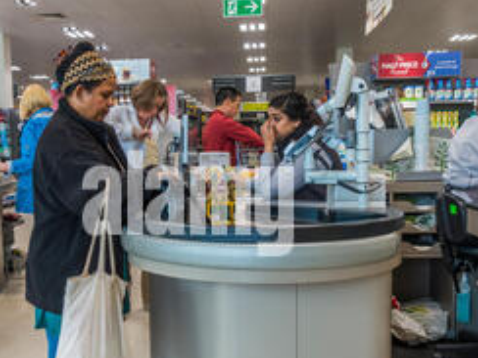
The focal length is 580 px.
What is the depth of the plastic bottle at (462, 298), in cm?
343.9
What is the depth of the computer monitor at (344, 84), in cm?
246.3
